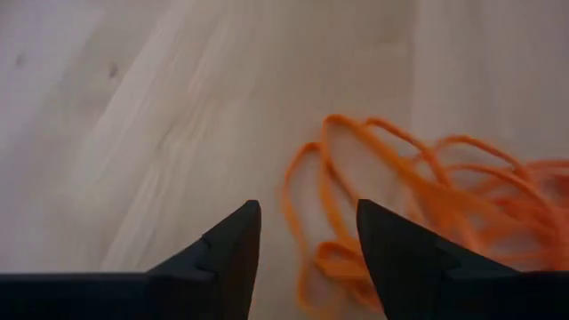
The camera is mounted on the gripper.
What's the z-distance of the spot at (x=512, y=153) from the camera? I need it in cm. 14.0 centimetres from the camera.
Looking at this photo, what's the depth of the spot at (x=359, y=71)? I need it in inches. Approximately 6.7 inches.
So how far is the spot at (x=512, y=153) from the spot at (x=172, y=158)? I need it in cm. Estimated: 17.2 centimetres.
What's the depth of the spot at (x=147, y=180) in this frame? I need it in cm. I'd say 14.7 centimetres.
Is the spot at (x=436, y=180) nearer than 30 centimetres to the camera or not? Yes
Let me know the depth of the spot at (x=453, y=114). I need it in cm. It's 15.2 centimetres away.
